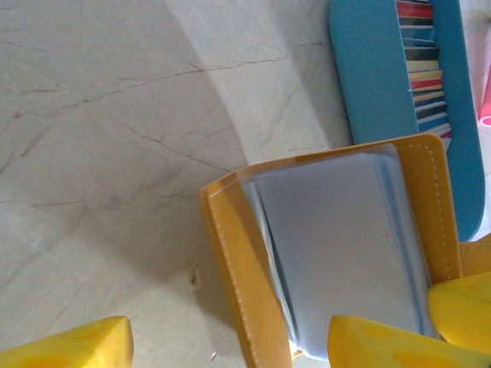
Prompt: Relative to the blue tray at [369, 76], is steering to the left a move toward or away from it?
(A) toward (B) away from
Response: B

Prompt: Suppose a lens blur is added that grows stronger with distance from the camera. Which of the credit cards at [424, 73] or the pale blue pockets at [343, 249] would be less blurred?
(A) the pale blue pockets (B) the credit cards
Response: A

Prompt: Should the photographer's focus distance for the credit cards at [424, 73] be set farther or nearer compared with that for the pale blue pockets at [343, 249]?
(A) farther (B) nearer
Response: A

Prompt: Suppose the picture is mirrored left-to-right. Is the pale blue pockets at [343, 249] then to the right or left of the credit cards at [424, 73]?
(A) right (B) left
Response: A

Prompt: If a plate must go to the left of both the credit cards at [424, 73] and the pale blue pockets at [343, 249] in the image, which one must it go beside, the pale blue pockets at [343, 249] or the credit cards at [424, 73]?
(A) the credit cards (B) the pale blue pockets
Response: B

